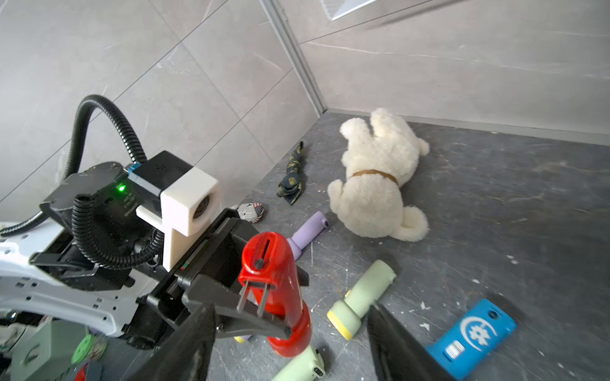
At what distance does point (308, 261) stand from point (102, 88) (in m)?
0.65

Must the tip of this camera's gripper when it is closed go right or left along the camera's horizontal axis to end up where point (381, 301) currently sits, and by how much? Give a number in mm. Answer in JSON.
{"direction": "right", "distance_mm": 139}

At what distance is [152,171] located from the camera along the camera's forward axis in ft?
0.44

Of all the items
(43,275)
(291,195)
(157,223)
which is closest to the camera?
(157,223)

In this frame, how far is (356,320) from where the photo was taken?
31.7cm

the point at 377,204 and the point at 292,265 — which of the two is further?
the point at 377,204

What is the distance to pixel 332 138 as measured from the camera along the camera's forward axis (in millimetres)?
683

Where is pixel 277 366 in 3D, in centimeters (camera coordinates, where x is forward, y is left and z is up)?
(36.7, 2.7, -28.3)

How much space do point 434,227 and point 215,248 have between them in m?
0.35

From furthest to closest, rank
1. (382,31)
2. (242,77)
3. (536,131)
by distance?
(242,77), (382,31), (536,131)

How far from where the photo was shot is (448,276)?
31.0 cm

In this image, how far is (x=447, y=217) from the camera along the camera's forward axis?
14.07 inches

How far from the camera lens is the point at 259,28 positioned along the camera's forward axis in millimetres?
677

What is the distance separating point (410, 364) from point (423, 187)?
41.6cm

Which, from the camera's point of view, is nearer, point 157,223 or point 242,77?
point 157,223

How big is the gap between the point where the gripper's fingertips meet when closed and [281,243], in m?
0.06

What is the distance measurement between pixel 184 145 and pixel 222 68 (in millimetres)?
254

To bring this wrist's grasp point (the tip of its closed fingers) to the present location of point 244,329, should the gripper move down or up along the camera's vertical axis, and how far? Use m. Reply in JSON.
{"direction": "down", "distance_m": 0.053}

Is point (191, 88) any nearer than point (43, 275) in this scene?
No

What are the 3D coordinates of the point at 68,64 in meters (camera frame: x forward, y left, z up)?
(0.500, 0.529, 0.277)

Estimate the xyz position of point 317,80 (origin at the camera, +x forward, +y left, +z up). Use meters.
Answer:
(0.778, -0.086, 0.376)

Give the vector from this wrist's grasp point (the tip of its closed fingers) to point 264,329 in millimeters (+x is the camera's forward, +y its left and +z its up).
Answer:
(66, 23, -47)

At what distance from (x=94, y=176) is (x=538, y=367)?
1.578ft

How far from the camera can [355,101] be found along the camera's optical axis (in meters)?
0.70

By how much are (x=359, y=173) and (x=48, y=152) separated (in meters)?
0.75

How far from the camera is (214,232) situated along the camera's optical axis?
0.21 meters

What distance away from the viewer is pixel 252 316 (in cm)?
15.2
